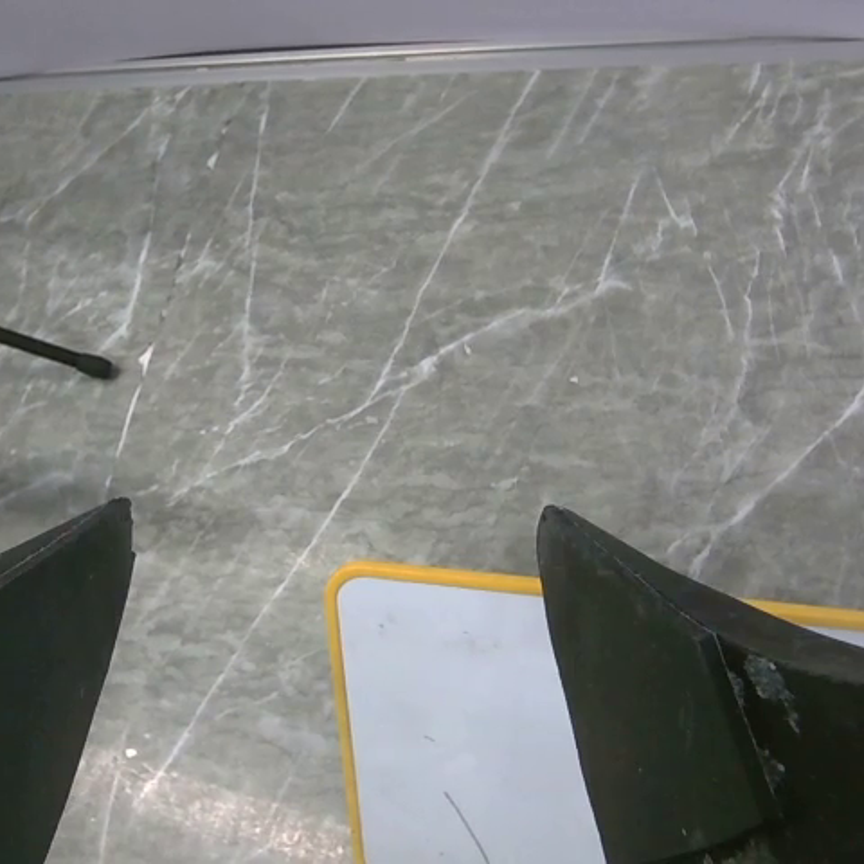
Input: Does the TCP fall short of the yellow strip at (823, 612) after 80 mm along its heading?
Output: No.
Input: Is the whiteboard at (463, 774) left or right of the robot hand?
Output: Right.
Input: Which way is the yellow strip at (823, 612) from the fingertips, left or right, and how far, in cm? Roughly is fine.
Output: Right by 18 cm.
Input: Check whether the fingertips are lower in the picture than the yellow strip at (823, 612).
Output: No.
